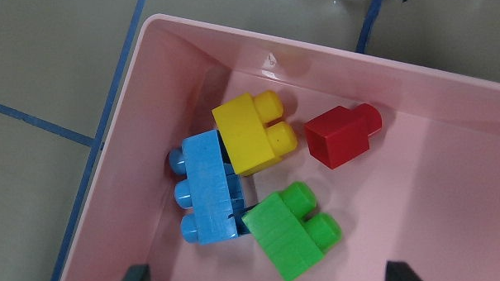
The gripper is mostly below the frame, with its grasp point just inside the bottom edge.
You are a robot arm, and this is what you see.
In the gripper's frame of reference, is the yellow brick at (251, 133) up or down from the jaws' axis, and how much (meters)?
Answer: up: 0.039 meters
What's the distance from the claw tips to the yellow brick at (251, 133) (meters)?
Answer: 0.176 meters
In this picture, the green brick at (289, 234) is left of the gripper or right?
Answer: right
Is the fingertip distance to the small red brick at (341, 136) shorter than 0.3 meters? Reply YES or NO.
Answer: YES
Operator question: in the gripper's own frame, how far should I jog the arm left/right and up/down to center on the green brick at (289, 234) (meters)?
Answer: right: 0.029 meters / down: 0.038 meters
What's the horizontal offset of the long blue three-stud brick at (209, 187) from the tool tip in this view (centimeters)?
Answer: left: 3.6 centimeters
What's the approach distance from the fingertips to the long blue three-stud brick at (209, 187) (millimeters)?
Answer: 174 millimeters
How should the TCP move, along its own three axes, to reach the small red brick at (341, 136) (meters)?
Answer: right: 0.067 meters / up: 0.040 meters / forward: 0.136 meters
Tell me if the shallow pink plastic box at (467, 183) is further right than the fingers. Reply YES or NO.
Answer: YES
